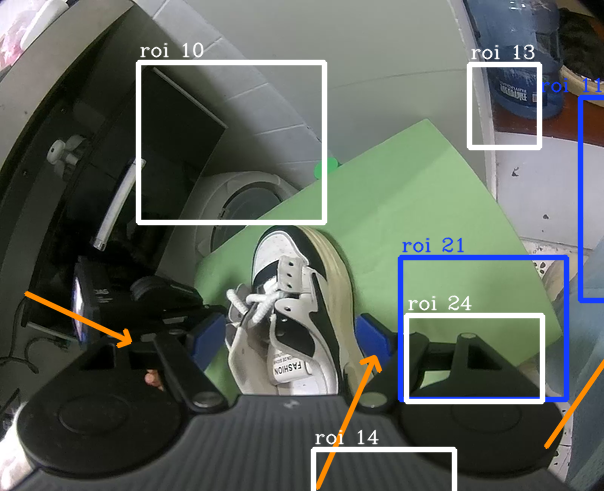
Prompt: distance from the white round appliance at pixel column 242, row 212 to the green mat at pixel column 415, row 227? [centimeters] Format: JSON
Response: {"result_cm": 37.0}

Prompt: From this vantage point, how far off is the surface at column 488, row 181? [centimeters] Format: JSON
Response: {"result_cm": 38.7}

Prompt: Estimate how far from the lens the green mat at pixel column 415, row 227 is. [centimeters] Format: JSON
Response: {"result_cm": 27.6}

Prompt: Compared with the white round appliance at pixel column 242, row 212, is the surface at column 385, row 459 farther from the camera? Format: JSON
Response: {"result": false}

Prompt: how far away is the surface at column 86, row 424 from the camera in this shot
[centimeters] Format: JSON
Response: {"result_cm": 3.7}

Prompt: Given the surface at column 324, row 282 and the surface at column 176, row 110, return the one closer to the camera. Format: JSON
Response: {"result": "surface at column 324, row 282"}

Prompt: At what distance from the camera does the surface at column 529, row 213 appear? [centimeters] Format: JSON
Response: {"result_cm": 44.3}

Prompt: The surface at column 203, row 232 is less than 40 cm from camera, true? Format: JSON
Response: {"result": false}

